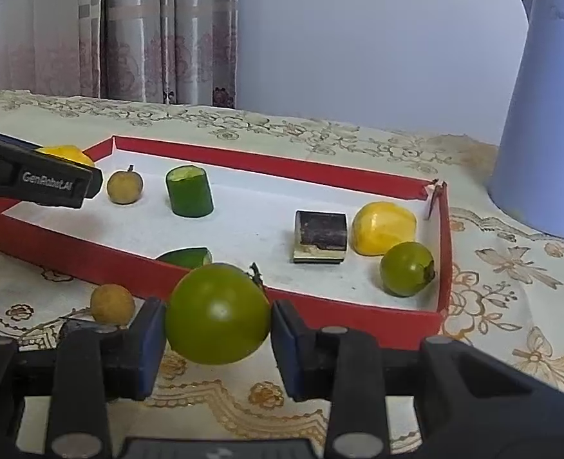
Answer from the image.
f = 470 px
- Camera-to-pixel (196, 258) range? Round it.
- 28 cm
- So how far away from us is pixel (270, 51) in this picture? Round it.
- 134 cm
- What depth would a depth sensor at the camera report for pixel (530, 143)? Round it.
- 42 cm
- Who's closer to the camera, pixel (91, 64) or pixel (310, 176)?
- pixel (310, 176)
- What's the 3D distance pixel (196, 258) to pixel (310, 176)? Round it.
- 18 cm
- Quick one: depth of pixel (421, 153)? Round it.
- 58 cm
